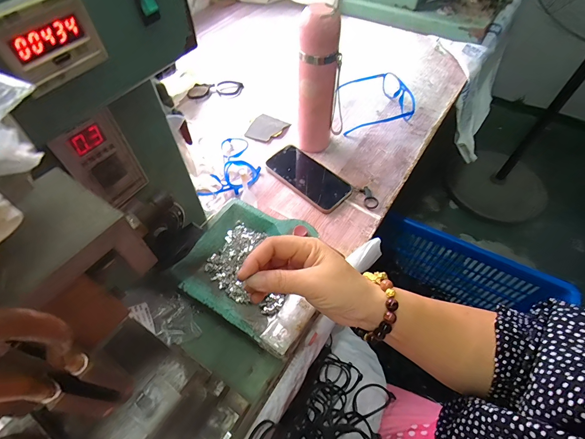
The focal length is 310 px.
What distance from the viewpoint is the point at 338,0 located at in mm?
901

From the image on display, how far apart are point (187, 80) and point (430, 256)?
2.801 feet

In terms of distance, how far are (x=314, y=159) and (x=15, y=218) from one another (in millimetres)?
544

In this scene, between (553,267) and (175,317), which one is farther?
(553,267)

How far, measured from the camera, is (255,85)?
73.5 centimetres

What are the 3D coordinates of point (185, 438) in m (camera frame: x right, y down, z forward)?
(-0.090, 0.184, 0.262)

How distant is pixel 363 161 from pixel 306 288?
1.265 feet

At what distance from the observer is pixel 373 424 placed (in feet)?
1.476

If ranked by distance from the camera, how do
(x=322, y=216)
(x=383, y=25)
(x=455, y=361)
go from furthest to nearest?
1. (x=383, y=25)
2. (x=322, y=216)
3. (x=455, y=361)

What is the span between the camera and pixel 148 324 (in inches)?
14.05

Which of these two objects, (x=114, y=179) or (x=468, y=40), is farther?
(x=468, y=40)

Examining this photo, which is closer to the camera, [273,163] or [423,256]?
[273,163]

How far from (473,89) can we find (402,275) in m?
0.613

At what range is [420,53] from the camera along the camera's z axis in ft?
2.799

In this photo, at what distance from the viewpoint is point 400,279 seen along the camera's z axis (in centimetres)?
110.3

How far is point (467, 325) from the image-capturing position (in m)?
0.303

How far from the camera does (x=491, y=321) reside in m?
0.311

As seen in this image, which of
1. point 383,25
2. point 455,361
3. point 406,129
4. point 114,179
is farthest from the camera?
point 383,25

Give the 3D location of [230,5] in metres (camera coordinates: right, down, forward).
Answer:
(-0.201, -0.694, 1.011)

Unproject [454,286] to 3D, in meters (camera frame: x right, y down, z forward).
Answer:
(0.544, 0.223, 1.044)

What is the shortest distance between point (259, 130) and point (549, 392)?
22.90 inches

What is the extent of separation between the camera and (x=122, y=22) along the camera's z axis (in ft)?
0.645

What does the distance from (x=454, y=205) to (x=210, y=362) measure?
1.433 metres
